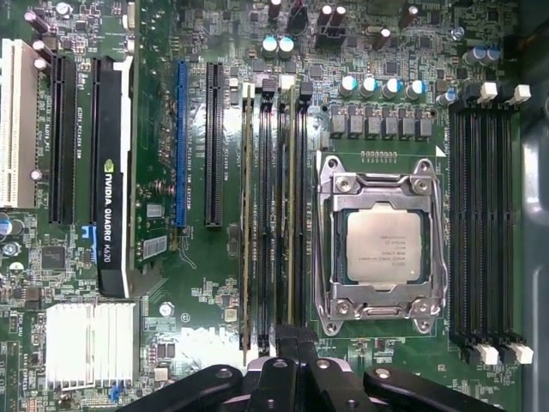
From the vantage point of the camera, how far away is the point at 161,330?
188mm

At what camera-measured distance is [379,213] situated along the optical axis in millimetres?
192

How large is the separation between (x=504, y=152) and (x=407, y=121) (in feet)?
0.21

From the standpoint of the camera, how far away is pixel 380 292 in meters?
0.19

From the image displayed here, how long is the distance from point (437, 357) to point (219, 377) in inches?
6.19

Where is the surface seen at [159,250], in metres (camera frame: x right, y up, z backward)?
(-0.050, -0.017, -0.150)

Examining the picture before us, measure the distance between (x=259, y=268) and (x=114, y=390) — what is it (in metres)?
0.10

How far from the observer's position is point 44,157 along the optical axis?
184mm

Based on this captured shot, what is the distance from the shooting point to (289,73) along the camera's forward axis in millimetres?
197

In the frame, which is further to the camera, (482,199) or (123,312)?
(482,199)

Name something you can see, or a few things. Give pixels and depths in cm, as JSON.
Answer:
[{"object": "processor", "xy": [383, 245], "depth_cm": 19.1}]

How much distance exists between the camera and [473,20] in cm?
20.7

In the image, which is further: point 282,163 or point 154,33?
point 282,163

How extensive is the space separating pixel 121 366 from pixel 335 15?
225mm

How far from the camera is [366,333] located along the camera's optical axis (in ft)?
0.65

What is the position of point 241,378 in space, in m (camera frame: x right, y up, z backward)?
(-0.009, -0.050, -0.101)

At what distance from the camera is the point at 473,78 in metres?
0.21

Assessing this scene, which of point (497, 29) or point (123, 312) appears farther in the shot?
point (497, 29)
